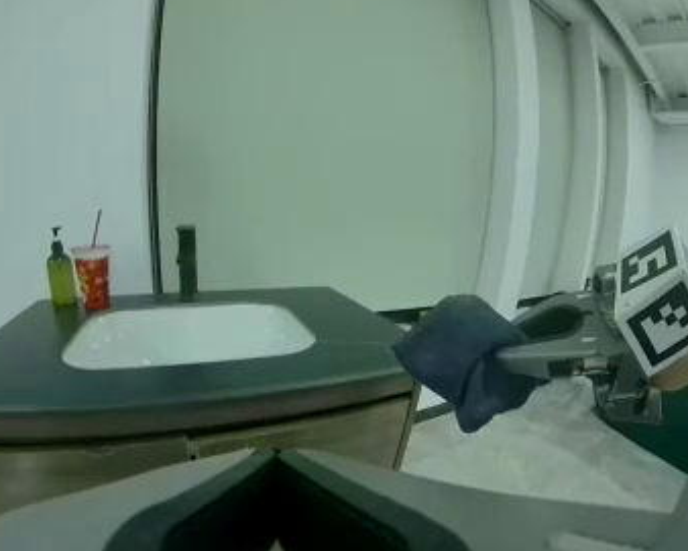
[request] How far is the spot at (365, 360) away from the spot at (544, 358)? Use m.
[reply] 0.261
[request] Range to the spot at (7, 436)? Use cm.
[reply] 20.1
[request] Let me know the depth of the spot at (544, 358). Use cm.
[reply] 25.0
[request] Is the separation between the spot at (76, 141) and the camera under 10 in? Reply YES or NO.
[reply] NO
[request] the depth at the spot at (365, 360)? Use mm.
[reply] 461
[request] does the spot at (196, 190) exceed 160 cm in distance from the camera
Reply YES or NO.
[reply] NO
